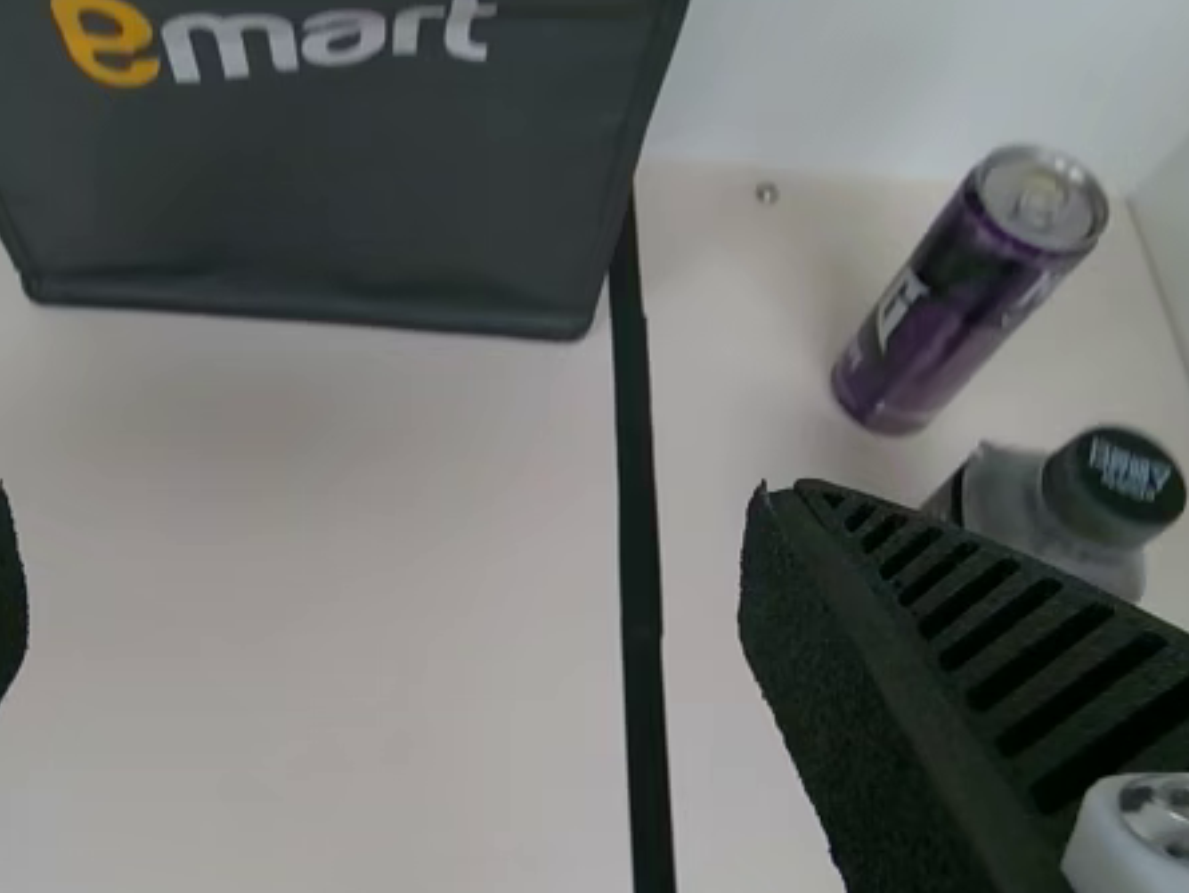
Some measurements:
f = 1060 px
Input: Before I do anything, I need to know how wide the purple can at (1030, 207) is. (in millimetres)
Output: about 53 millimetres
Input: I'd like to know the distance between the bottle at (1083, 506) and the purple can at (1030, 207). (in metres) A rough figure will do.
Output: about 0.14 metres
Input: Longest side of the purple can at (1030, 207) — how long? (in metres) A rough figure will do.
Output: about 0.15 metres
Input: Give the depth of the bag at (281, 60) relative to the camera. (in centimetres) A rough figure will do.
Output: about 38 centimetres
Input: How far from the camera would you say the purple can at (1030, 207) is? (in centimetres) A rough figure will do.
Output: about 42 centimetres
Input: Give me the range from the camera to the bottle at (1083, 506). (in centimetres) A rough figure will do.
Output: about 34 centimetres
